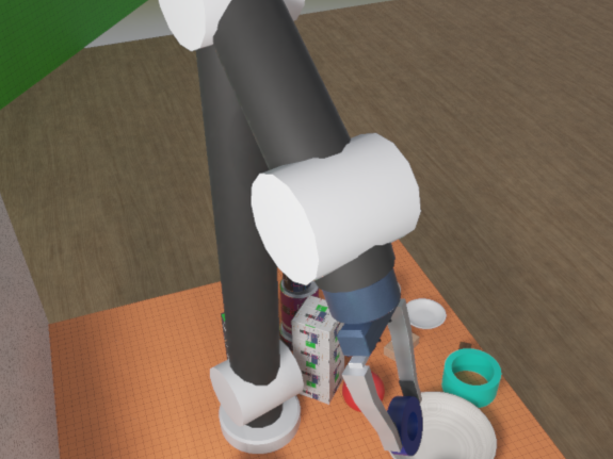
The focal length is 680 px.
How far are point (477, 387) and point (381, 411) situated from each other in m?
0.566

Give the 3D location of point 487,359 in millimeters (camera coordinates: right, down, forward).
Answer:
(334, 240, 1238)

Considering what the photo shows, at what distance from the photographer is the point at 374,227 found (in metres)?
0.606

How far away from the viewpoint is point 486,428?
3.724ft

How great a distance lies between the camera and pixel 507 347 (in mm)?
2518

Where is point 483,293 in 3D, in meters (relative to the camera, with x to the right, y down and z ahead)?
(0.722, 0.262, 2.757)

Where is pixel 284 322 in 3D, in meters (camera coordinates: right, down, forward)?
(-0.044, 0.181, 1.307)

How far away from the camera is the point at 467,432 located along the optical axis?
115.6cm

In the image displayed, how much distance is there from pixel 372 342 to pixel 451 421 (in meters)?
0.596

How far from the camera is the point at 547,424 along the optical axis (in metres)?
2.242

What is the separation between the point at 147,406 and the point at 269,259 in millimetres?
485

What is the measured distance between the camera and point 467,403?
1170 mm

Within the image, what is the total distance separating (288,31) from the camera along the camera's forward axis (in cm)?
65.7

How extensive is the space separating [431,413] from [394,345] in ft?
1.584

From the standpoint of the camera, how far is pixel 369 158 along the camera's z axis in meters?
0.613

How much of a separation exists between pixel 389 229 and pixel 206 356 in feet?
2.605

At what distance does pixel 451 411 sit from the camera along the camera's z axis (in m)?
1.181
